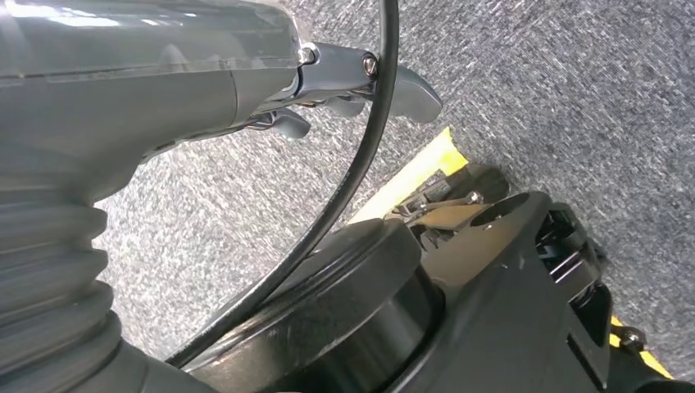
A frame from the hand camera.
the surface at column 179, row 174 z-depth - 33.8 inches
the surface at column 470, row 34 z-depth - 22.8 inches
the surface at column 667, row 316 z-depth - 23.3 inches
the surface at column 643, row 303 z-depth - 23.5 inches
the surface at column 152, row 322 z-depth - 41.4 inches
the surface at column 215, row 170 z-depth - 32.4 inches
